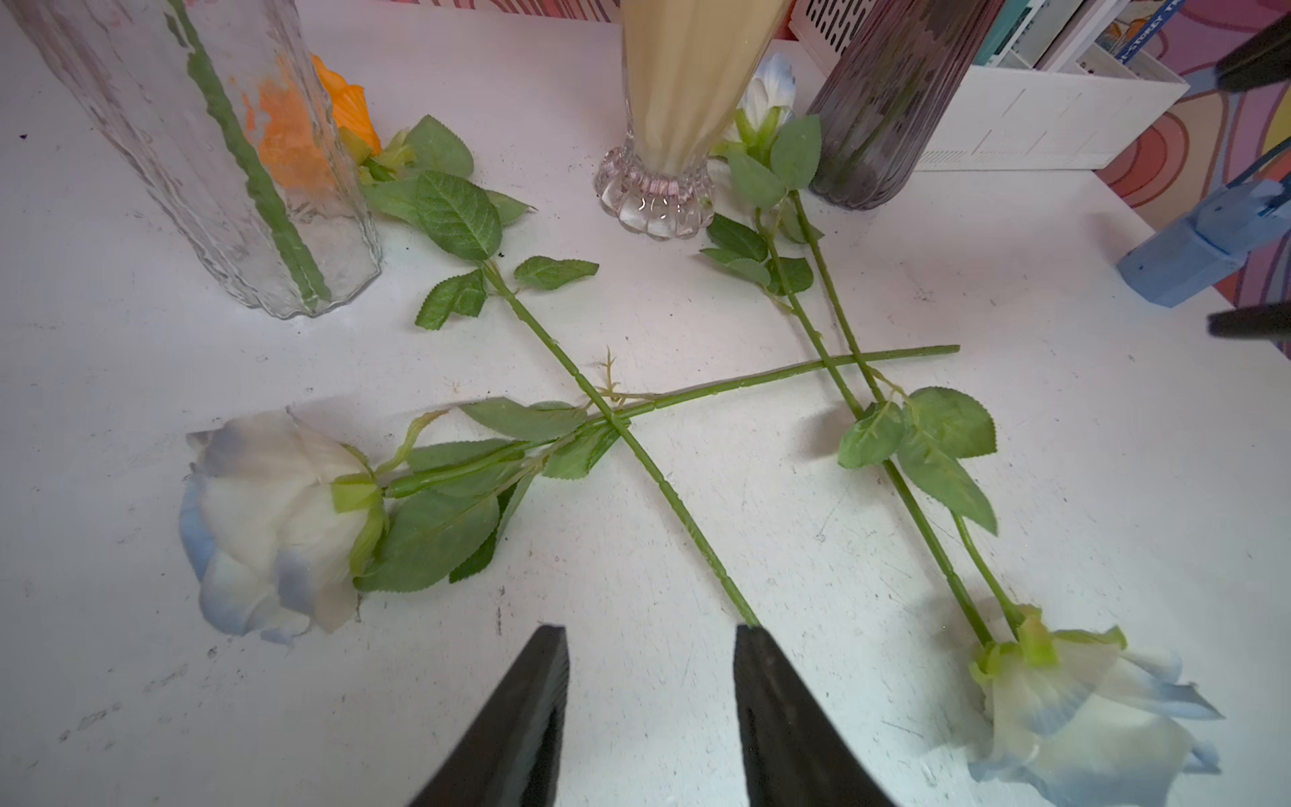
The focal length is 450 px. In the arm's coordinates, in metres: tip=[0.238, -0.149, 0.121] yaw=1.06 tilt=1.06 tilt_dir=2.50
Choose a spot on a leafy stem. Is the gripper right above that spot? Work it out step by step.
Leafy stem: pixel (491, 267)
Going straight down, the gripper lands at: (591, 679)
Offset right in the image ≈ -0.073 m
Offset up in the image ≈ 0.198 m
Image right, in the arm's axes = (cos(yaw), sin(yaw)) = (cos(1.06), sin(1.06)) = (0.489, 0.872)
Image up, in the arm's axes = (-sin(yaw), cos(yaw)) = (-0.872, 0.489)
Move = offset right × image right + offset up × image up = -0.073 × (0.489, 0.872) + 0.198 × (-0.872, 0.489) = (-0.208, 0.033) m
New position = tip + move = (0.238, -0.149) + (-0.208, 0.033) = (0.030, -0.116) m
Distance to move = √((-0.208)² + 0.033²) = 0.211 m
Lined up (within 0.02 m)? 0.211 ≥ 0.02, so no
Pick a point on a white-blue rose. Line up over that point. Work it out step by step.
White-blue rose: pixel (266, 536)
Going straight down, the gripper lands at: (591, 679)
Offset right in the image ≈ -0.109 m
Offset up in the image ≈ 0.033 m
Image right, in the arm's axes = (cos(yaw), sin(yaw)) = (cos(1.06), sin(1.06)) = (0.489, 0.872)
Image up, in the arm's axes = (-sin(yaw), cos(yaw)) = (-0.872, 0.489)
Move = offset right × image right + offset up × image up = -0.109 × (0.489, 0.872) + 0.033 × (-0.872, 0.489) = (-0.082, -0.079) m
New position = tip + move = (0.238, -0.149) + (-0.082, -0.079) = (0.156, -0.228) m
Distance to move = √((-0.082)² + (-0.079)²) = 0.114 m
Lined up to begin with (within 0.02 m)? 0.114 ≥ 0.02, so no
